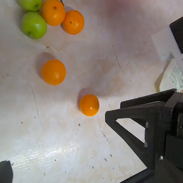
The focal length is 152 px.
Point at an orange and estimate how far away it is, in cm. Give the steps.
Pixel: (88, 105)
Edge pixels: (79, 105), (99, 105)
Span in pixels = 99 − 79 = 20 px
Physical span ≈ 3.2 cm
Depth = focal length × physical span ÷ span in pixels = 152 × 3.2 ÷ 20 = 24.3 cm
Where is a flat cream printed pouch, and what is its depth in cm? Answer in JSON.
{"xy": [173, 79], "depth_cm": 42.2}
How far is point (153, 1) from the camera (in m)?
0.402
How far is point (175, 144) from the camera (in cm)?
13.3
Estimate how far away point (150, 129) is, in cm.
15.4
